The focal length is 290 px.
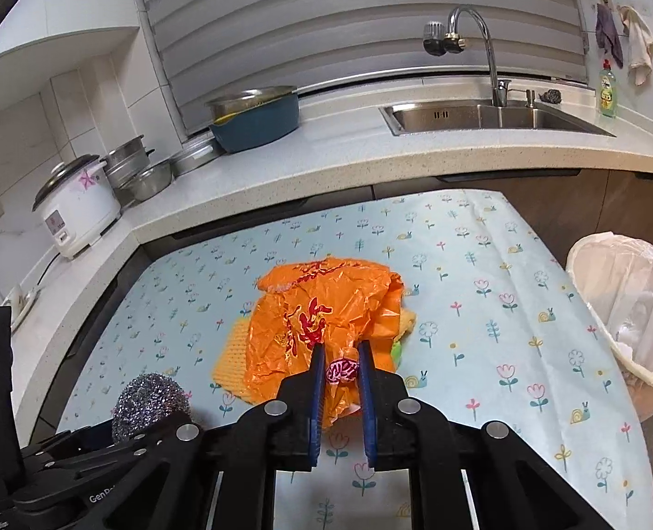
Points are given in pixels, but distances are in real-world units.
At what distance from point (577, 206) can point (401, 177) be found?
0.387 m

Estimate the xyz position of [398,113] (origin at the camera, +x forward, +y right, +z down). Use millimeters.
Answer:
(781, 215, -472)

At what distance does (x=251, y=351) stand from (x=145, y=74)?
1.217 m

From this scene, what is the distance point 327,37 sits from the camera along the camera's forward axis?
0.744 m

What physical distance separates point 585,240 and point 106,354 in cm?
72.1

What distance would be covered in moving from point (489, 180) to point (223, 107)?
672mm

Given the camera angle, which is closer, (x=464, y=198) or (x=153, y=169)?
(x=464, y=198)

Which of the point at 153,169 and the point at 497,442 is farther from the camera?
the point at 153,169

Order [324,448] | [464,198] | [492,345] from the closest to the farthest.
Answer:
[324,448]
[492,345]
[464,198]

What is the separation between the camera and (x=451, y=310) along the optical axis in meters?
0.241

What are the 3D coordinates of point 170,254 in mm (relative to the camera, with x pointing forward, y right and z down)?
(538, -325, -25)

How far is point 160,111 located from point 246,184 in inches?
31.92

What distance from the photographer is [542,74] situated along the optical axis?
0.681 m

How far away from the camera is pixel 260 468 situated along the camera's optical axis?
5.3 centimetres

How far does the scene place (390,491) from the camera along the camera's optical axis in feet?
0.454

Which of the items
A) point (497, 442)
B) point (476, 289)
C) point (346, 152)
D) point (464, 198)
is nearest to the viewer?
point (497, 442)

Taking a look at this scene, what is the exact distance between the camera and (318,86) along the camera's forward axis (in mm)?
861

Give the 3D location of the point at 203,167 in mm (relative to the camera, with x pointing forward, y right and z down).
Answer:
(760, -363, -288)

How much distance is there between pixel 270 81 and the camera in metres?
0.860

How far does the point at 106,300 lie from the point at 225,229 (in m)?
0.279

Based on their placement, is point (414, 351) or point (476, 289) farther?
point (476, 289)

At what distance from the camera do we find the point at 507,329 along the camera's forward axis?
0.671 feet

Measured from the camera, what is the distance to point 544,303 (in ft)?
0.689
